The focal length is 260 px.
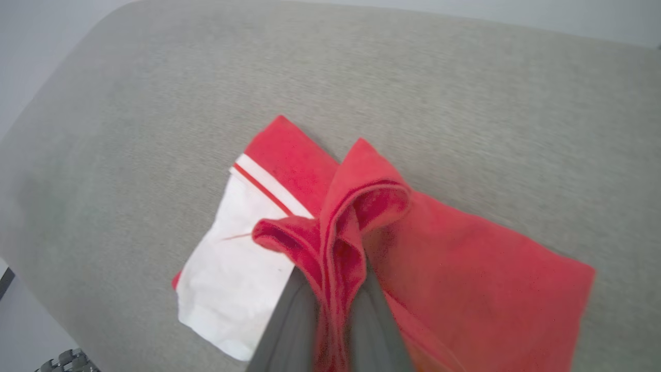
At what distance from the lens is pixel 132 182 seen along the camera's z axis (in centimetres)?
26.5

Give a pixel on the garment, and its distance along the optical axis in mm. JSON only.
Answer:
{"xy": [465, 274], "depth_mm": 163}

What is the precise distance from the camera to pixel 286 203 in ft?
0.591

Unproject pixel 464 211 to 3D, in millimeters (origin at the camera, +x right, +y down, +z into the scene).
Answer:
(97, 19, 184)

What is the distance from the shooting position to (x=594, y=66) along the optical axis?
8.58 inches

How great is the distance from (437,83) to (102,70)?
0.483 metres

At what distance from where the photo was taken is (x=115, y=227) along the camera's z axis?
0.255 meters

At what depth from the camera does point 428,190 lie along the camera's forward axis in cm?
19.5

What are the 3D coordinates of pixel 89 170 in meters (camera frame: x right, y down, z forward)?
(-0.285, -0.018, 0.290)

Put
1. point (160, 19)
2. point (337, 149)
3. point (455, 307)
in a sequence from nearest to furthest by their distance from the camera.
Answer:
point (455, 307) < point (337, 149) < point (160, 19)

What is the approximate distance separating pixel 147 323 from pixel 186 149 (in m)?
0.167

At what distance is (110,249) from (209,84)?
0.675 ft

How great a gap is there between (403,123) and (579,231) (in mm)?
147

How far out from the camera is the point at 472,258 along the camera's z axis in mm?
164

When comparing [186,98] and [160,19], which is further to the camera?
[160,19]

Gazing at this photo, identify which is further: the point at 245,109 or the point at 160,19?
the point at 160,19

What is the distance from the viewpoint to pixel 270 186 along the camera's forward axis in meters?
0.187

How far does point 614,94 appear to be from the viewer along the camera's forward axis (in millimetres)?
203
